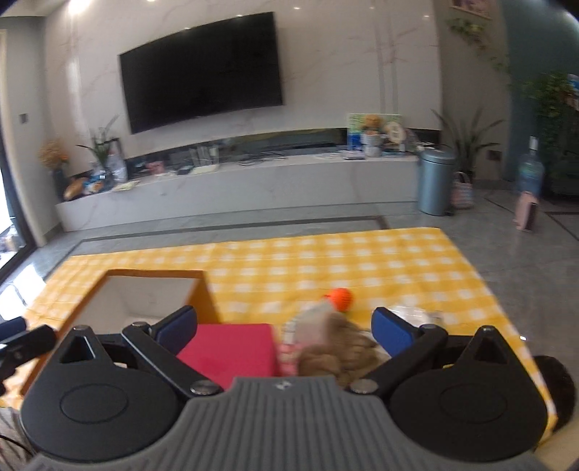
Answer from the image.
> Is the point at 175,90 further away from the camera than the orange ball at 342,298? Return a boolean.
True
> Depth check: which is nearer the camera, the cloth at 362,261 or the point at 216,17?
The cloth at 362,261
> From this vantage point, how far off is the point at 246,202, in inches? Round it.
69 inches
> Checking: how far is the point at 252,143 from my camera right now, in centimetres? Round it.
179 centimetres
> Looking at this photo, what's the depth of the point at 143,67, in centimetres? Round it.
139 centimetres
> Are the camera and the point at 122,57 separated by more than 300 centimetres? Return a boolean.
False
